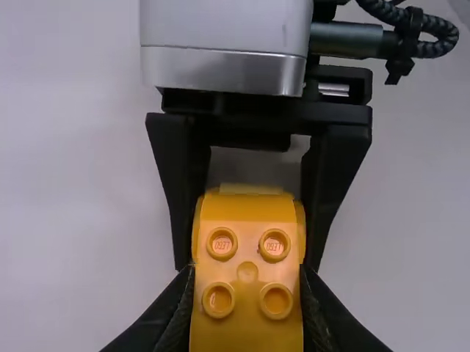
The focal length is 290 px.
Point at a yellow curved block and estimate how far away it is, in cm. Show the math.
Location: (248, 234)
Endpoints: (195, 268), (298, 270)
Span in pixels = sqrt((298 - 195)^2 + (270 - 268)^2) = 103 px
Actual span: about 3.1 cm
Depth = focal length * actual span / span in pixels = 290 * 3.1 / 103 = 8.7 cm
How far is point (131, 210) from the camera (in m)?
0.175
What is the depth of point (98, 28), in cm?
27.5
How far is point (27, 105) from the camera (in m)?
0.219
